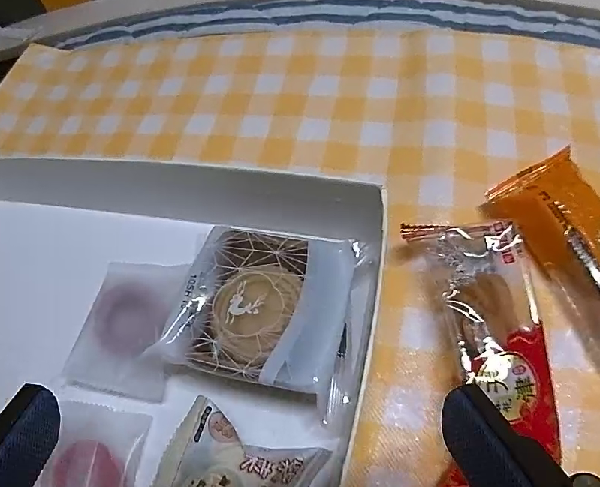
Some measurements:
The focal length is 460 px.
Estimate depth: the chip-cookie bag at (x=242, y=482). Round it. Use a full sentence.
The z-distance from the camera to the chip-cookie bag at (x=242, y=482) is 15 centimeters.
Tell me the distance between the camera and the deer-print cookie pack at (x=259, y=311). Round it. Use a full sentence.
From the lens, the deer-print cookie pack at (x=259, y=311) is about 19 centimeters away.
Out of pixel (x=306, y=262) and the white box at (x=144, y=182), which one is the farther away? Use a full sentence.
Measured from the camera, the farther of pixel (x=306, y=262) and the white box at (x=144, y=182) is the white box at (x=144, y=182).
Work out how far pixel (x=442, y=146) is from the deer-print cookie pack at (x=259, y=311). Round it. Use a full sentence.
As the crow flies, pixel (x=442, y=146) to the deer-print cookie pack at (x=259, y=311) is 14 centimeters.
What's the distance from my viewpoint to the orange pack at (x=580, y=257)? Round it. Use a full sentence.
The orange pack at (x=580, y=257) has a depth from the camera of 18 centimeters.
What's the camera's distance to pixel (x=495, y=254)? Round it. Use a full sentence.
Pixel (x=495, y=254) has a depth from the camera of 19 centimeters.
